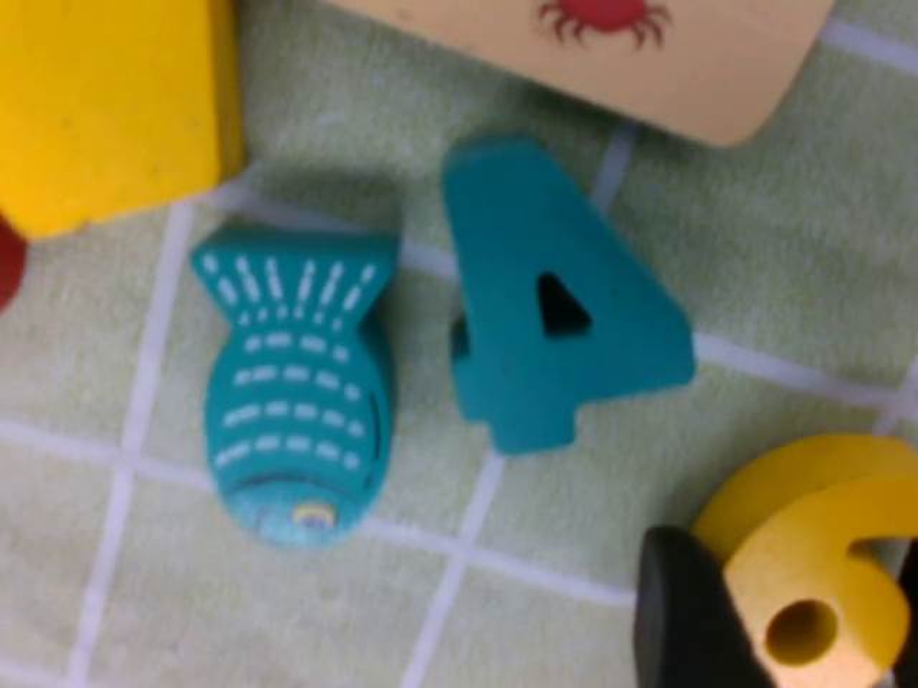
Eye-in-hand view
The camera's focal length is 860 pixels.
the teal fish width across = 2.5 cm
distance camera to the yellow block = 10.2 cm
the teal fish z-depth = 11.7 cm
